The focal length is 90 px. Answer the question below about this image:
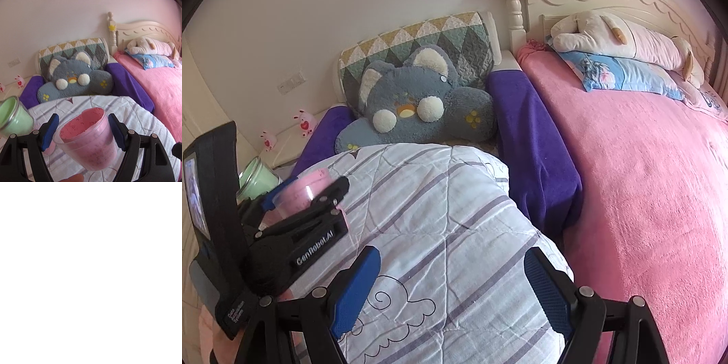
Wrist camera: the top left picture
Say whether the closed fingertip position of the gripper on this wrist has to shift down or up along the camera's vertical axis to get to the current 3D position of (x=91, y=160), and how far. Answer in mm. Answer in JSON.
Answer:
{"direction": "down", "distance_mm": 37}

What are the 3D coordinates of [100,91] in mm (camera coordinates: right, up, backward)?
(78, -6, -673)

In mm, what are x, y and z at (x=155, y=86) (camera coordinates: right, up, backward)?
(453, 34, -482)

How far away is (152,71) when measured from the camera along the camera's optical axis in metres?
0.62

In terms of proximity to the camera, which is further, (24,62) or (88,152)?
(24,62)

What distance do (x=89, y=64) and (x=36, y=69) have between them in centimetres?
54.7

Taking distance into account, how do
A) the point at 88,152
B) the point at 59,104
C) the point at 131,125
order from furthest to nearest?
the point at 59,104, the point at 131,125, the point at 88,152

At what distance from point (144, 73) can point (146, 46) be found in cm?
36.7

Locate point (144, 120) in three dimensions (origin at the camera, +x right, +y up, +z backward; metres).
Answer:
(0.137, -0.073, -0.180)

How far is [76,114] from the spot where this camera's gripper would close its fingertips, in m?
0.09

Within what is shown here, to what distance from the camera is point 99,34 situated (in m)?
0.82

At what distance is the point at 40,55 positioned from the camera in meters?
0.71

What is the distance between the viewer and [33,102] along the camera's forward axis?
1.769 feet

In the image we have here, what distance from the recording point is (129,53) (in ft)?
2.67

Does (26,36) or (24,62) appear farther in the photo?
(24,62)

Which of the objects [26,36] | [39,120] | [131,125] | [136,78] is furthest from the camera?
[26,36]

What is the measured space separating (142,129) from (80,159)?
16.6 centimetres

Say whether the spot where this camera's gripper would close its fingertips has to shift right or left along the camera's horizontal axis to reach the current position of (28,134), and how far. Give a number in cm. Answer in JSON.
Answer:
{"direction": "left", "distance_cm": 7.8}

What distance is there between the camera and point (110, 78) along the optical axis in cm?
62.9

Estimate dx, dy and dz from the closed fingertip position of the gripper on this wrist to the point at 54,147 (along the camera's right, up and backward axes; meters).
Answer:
(-0.065, -0.090, -0.019)

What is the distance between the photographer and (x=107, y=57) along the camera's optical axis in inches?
30.65

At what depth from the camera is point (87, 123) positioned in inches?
4.00

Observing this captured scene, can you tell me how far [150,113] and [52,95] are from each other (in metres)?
0.66

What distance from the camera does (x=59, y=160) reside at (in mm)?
127

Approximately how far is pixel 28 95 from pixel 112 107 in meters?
0.63

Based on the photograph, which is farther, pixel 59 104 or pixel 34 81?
pixel 34 81

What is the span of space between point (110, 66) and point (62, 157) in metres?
0.72
